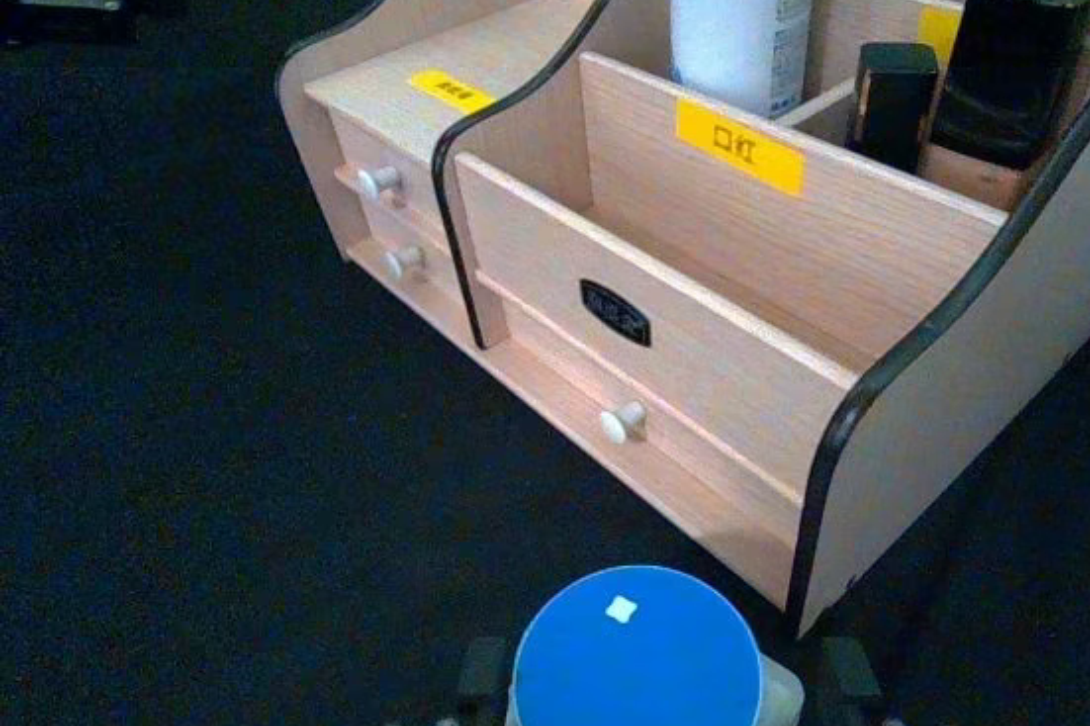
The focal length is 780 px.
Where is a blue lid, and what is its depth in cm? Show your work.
Location: (639, 673)
Edges: (514, 673), (761, 696)
Apparent size = √((761 − 514)² + (696 − 673)²) = 248 px
True size ≈ 5.2 cm
Distance = focal length × true size ÷ apparent size = 780 × 5.2 ÷ 248 = 16.4 cm
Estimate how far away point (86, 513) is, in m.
0.28
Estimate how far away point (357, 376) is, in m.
0.32
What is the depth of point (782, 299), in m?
0.26
